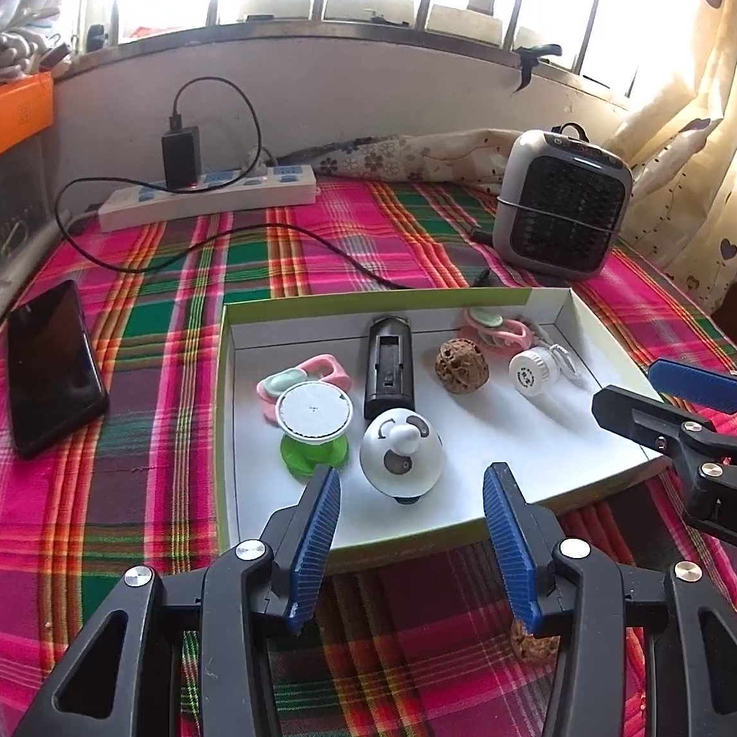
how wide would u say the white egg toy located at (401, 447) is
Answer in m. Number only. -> 0.04
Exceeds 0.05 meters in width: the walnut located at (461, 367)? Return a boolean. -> false
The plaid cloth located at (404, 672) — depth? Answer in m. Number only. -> 0.12
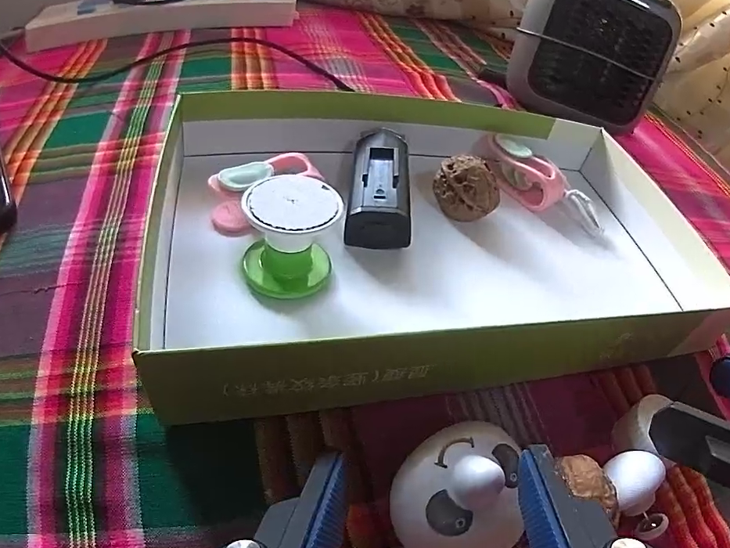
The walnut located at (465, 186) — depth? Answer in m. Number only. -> 0.21
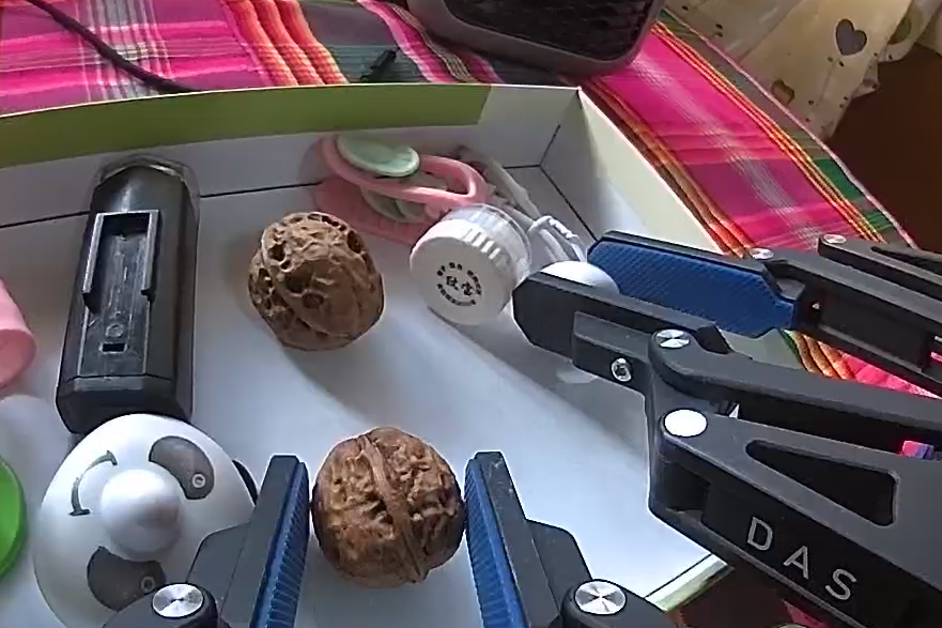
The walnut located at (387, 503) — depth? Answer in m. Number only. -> 0.11
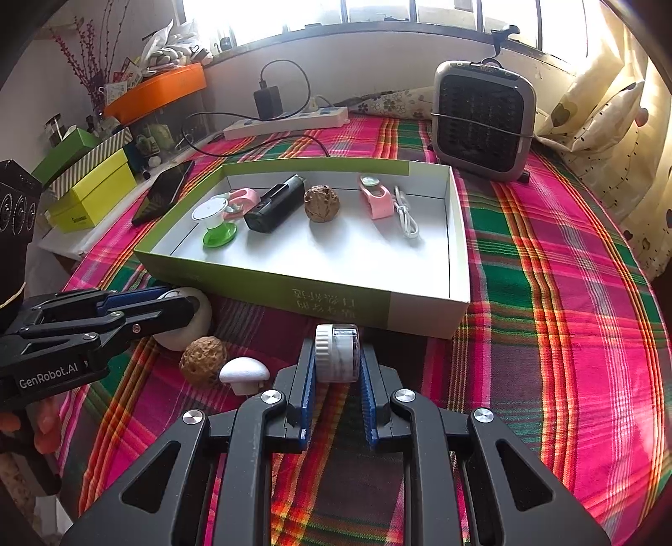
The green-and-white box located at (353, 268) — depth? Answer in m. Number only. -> 0.17
